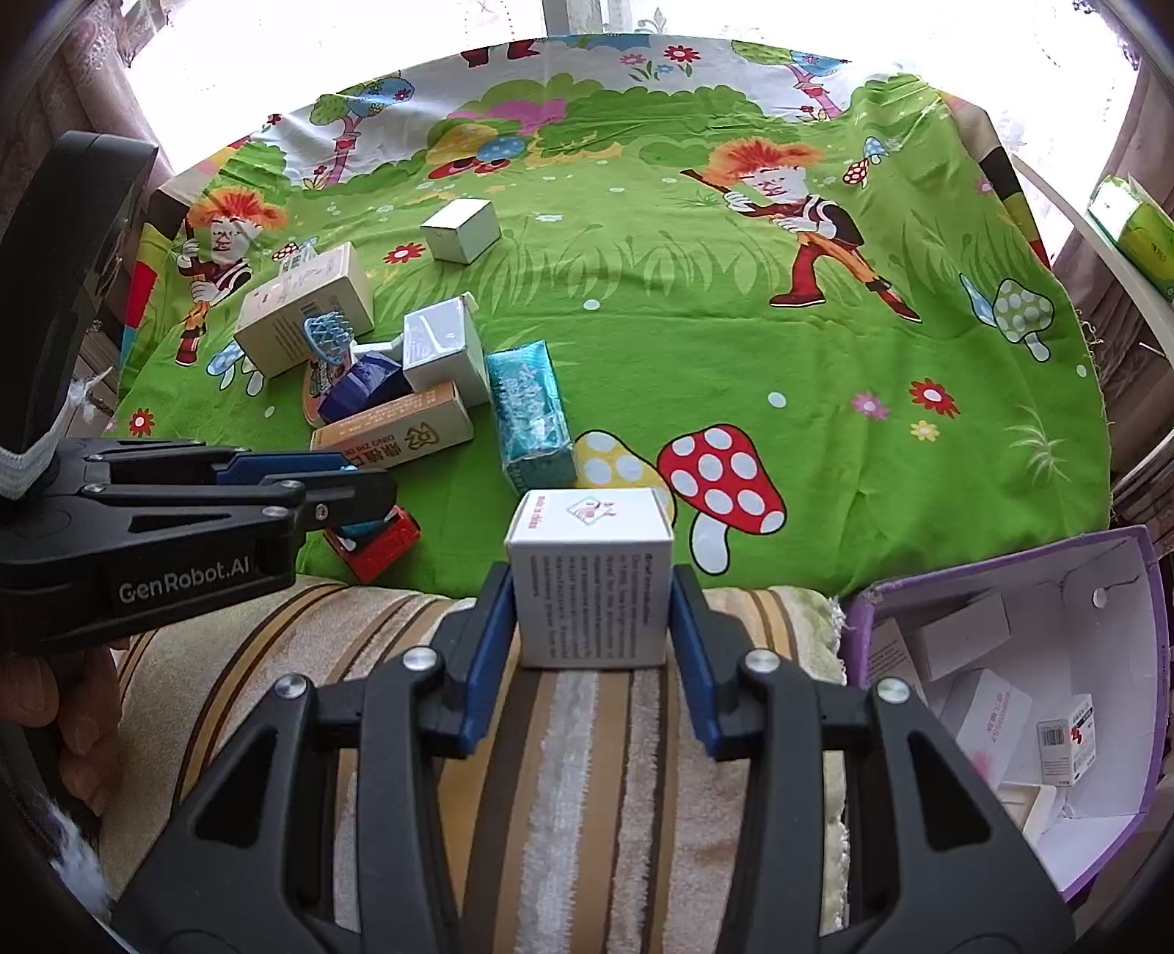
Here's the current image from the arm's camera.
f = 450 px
**Jaw opening for the white cube box?
A. 119 mm
B. 68 mm
C. 39 mm
D. 22 mm**
C

**Is the white cube box or the toy car the nearer one?
A. the white cube box
B. the toy car**
A

